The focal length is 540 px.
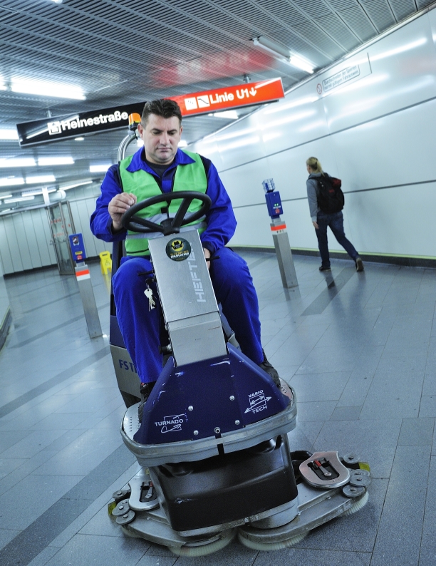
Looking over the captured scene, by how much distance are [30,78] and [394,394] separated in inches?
223

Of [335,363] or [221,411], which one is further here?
[335,363]

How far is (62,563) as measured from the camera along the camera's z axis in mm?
2285

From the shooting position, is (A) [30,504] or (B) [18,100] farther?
(B) [18,100]

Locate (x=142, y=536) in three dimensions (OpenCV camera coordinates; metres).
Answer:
(-0.32, 1.09, 2.32)

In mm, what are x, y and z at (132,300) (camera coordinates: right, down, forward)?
(-374, 77, 2371)

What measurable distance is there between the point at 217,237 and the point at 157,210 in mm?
314

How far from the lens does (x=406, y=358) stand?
3.97m

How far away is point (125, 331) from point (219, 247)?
0.60 m

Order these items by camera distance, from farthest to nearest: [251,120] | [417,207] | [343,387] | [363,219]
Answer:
[251,120], [363,219], [417,207], [343,387]

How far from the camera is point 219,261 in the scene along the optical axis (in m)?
2.52

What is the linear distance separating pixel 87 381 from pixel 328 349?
2.37m

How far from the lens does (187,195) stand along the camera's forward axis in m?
2.29

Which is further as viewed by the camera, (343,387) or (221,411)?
(343,387)

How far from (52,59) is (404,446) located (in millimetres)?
5530

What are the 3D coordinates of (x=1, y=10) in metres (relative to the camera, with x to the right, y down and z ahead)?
(-1.84, -2.31, 4.58)

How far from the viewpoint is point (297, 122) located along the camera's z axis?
10398mm

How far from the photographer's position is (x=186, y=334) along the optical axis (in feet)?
6.81

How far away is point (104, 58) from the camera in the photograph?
638 centimetres

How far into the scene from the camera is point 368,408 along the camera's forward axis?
326cm

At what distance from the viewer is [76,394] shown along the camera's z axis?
194 inches

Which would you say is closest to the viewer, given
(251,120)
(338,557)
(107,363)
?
(338,557)

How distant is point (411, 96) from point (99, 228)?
569 centimetres
